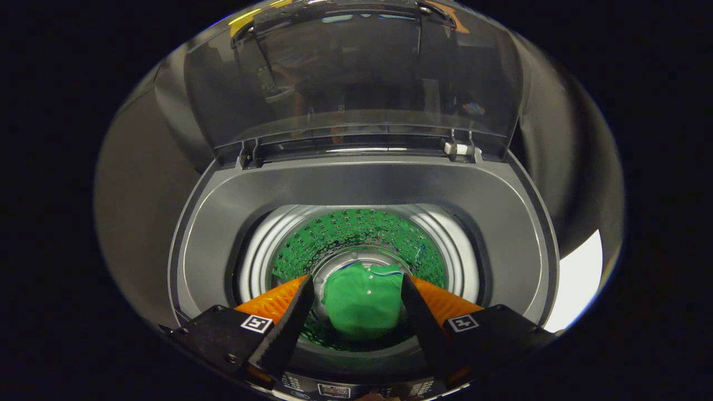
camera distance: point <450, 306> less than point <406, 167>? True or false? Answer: true
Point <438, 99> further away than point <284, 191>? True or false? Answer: false
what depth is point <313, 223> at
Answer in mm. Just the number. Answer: 205
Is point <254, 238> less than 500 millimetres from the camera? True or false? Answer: true
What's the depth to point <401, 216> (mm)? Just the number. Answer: 199
